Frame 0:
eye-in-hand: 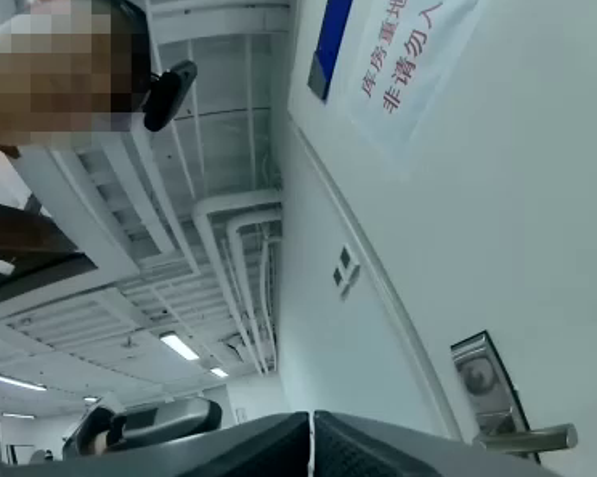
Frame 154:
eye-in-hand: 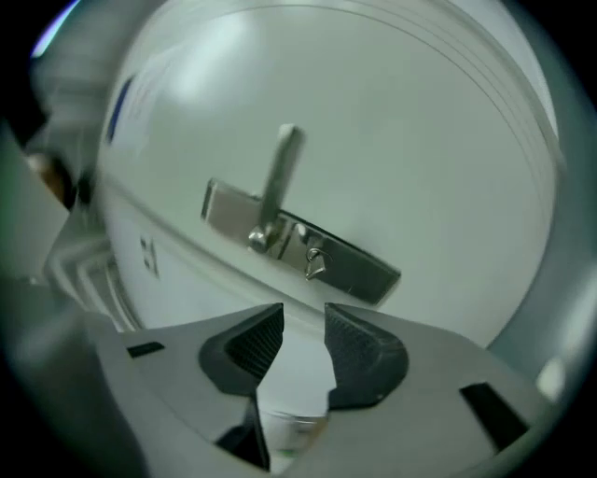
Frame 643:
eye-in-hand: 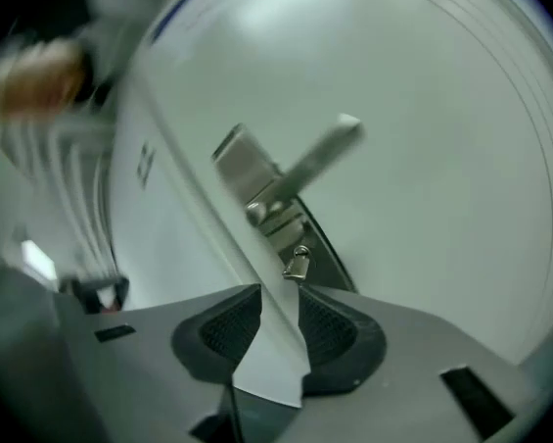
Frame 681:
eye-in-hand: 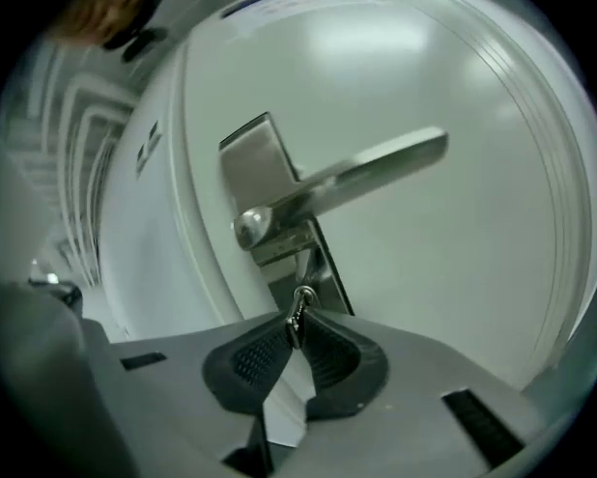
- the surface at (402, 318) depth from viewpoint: 131 mm
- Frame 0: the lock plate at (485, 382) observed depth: 241 mm
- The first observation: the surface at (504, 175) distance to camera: 215 mm
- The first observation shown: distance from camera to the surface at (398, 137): 373 mm
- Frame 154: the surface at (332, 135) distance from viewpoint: 168 mm
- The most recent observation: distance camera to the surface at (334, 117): 130 mm
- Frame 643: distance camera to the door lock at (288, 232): 207 mm
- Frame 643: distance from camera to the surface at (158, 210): 449 mm
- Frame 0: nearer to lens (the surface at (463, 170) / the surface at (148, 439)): The surface at (148, 439)
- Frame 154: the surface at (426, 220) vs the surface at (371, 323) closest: The surface at (371, 323)
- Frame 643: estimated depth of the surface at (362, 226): 177 mm
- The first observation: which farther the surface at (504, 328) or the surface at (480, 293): The surface at (480, 293)
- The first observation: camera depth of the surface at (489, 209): 240 mm
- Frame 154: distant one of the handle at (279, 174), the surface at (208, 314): The surface at (208, 314)
